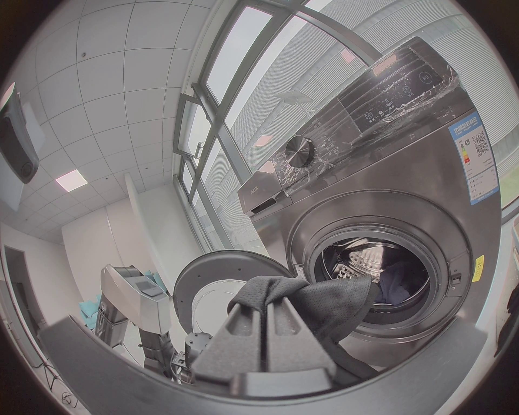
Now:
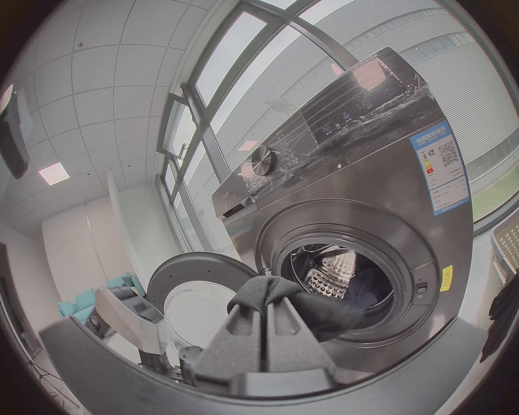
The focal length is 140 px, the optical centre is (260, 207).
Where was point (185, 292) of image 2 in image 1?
[213, 291]
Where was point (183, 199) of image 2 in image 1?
[201, 197]
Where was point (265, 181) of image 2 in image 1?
[302, 173]
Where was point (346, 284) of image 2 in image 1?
[374, 279]
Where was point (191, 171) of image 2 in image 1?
[208, 169]
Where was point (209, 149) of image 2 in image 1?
[226, 146]
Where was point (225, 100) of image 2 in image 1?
[237, 96]
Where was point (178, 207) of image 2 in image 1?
[196, 205]
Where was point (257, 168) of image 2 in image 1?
[293, 160]
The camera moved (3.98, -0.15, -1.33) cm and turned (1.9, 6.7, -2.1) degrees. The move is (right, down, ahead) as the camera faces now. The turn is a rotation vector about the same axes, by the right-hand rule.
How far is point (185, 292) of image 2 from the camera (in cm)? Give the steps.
Same point in image 1: (213, 291)
Lens distortion: too large to triangulate
Depth by eye ≈ 34.0 cm
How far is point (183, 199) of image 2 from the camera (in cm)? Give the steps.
Same point in image 1: (201, 197)
Lens distortion: too large to triangulate
Depth by eye ≈ 267.8 cm
